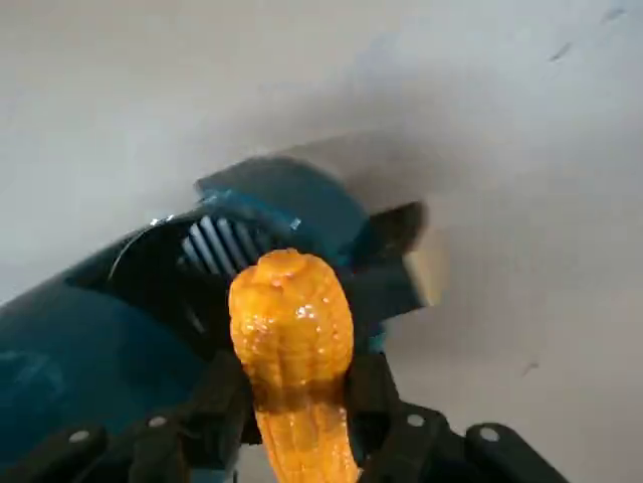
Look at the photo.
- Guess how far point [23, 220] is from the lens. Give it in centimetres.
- around 43.6 cm
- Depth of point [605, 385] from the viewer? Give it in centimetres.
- around 35.1 cm
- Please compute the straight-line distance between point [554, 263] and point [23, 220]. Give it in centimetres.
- around 54.6 cm
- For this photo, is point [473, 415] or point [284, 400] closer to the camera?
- point [284, 400]
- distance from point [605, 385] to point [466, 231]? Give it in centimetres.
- around 19.7 cm
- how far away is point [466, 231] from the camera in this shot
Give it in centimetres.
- around 32.6 cm
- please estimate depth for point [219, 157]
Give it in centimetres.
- around 35.1 cm
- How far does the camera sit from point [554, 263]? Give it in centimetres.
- around 32.0 cm
